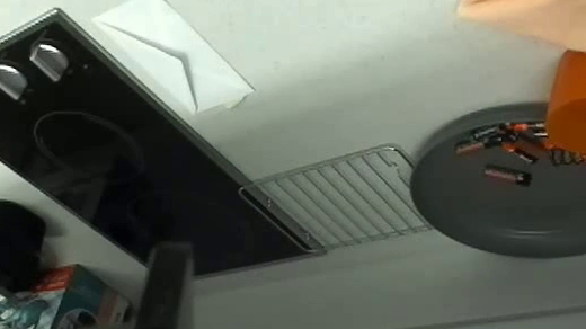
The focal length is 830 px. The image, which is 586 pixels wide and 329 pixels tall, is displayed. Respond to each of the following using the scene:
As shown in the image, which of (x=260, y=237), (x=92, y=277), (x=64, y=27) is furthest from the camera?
(x=92, y=277)

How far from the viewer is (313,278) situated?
1.179 m

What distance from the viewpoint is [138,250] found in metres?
1.243

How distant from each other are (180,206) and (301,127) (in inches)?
10.30

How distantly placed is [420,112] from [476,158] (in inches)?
3.26

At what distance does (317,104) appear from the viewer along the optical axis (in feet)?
2.956

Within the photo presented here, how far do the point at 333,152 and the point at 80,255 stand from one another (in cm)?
53.6

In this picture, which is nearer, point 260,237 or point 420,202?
point 420,202

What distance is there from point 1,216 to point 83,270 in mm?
176

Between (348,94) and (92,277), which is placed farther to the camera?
(92,277)

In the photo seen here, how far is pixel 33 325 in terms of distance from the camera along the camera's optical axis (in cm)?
128.5

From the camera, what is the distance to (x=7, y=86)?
0.972 metres

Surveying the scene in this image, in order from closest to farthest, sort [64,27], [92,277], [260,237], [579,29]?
1. [579,29]
2. [64,27]
3. [260,237]
4. [92,277]

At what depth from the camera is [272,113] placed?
926 millimetres

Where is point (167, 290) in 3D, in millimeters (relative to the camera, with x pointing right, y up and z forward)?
(-21, -21, 136)

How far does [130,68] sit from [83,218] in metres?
0.362

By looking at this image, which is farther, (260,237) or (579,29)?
(260,237)

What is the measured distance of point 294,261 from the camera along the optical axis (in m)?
1.178

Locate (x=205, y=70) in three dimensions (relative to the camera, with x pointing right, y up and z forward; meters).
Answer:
(-0.095, 0.102, 0.891)

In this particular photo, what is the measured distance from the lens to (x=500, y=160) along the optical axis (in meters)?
0.900

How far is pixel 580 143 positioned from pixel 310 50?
0.271 meters

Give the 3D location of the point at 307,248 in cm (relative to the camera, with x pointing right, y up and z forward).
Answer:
(1.8, -11.6, 114.3)

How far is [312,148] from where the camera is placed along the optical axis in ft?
3.164
